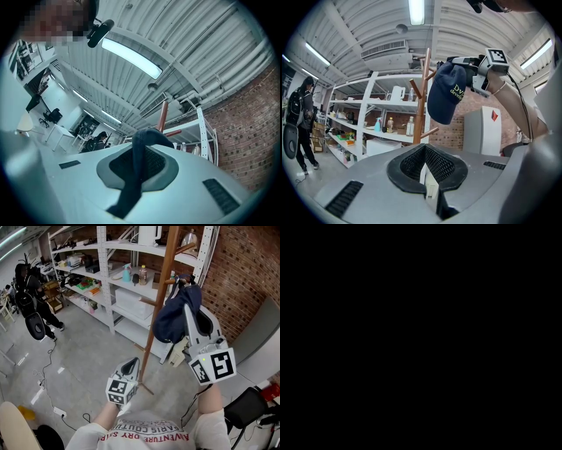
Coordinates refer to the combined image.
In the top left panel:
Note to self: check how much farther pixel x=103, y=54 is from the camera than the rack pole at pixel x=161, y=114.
0.94 m
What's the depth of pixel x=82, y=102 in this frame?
4.37 m
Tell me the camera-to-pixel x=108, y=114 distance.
3.17 m
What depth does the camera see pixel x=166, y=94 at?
1.38 m
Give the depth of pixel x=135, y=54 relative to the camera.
0.81 m
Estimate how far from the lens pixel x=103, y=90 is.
2.18 m
